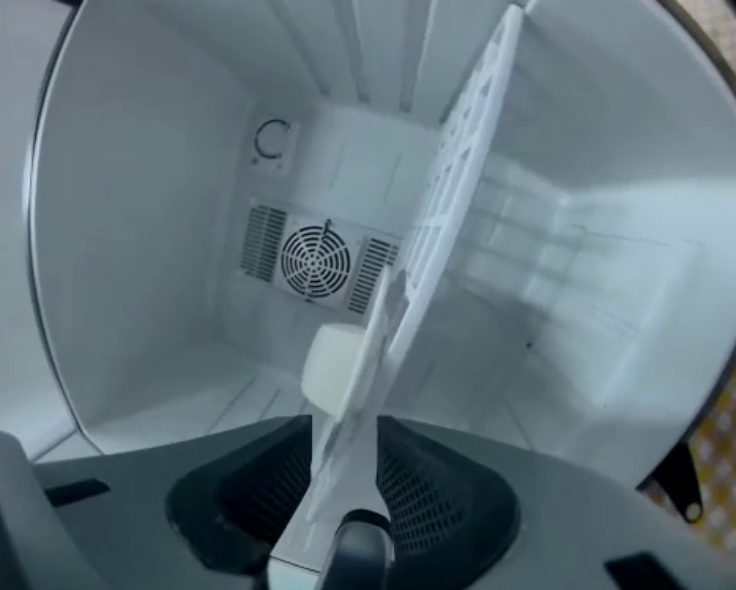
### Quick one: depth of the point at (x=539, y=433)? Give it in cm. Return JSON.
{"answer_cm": 17.4}

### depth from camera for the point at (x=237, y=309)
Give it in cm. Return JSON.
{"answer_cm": 28.9}

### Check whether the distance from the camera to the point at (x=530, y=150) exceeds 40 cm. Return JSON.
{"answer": false}

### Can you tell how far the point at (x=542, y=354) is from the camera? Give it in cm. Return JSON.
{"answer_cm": 21.3}

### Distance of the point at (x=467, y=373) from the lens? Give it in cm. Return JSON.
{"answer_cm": 28.5}

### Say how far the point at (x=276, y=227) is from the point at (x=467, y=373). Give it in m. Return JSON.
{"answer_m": 0.290}

